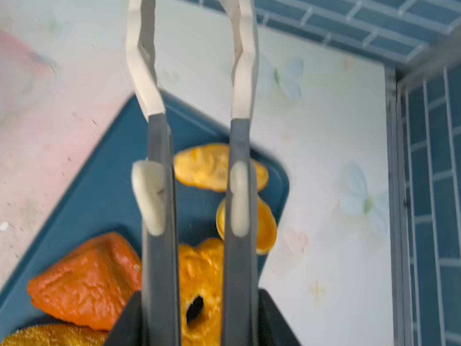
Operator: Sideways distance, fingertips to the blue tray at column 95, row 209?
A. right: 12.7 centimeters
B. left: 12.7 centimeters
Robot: B. left: 12.7 centimeters
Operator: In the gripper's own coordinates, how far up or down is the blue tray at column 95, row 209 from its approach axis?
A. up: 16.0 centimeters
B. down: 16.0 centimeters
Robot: B. down: 16.0 centimeters
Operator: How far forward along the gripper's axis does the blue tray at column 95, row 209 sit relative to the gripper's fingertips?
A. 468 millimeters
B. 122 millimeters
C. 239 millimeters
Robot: C. 239 millimeters
